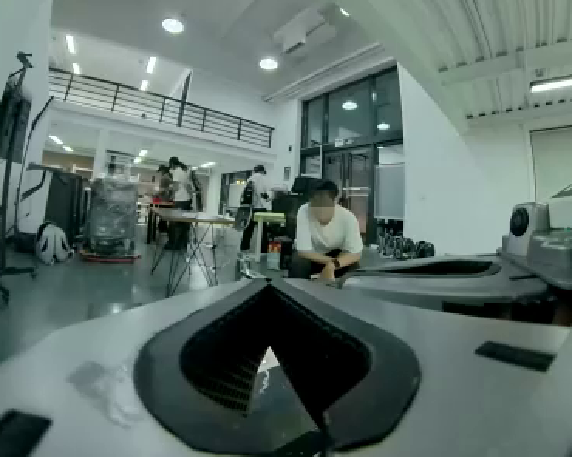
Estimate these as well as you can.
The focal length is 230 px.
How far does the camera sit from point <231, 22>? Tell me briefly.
Approximately 4.20 metres.
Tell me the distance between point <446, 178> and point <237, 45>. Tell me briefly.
6.16 metres or so.
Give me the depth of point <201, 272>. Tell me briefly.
Somewhere near 2.78 metres.
